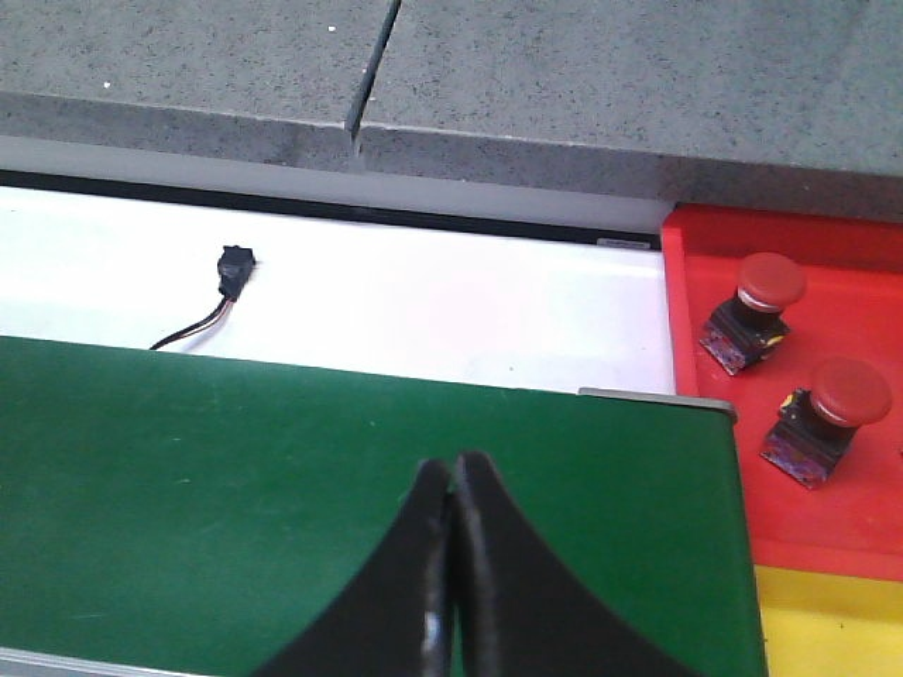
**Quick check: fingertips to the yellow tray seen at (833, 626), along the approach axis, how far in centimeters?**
18.0 cm.

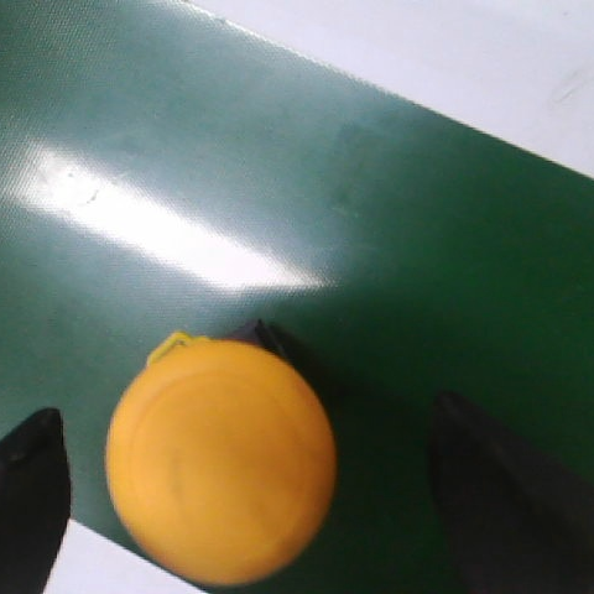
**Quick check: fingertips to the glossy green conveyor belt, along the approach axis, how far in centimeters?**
8.1 cm.

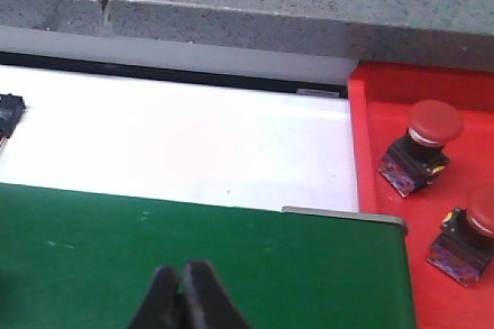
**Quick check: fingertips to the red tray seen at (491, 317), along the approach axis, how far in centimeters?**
22.4 cm.

